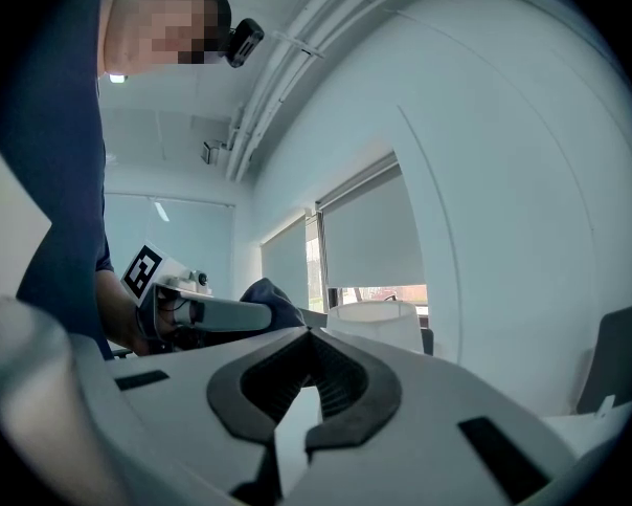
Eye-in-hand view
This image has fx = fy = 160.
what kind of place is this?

a plain, white-walled indoor room

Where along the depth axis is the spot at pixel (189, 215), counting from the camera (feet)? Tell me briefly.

Around 6.3 ft.

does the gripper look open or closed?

hard to tell from this view

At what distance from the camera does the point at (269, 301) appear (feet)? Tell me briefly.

0.5 ft, roughly.

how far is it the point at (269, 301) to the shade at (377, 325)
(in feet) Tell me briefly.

I'd say 0.4 ft.

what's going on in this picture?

a person in a dark top, with their face blurred out, is holding a device with a black and white square marker on it in a pale room with windows.

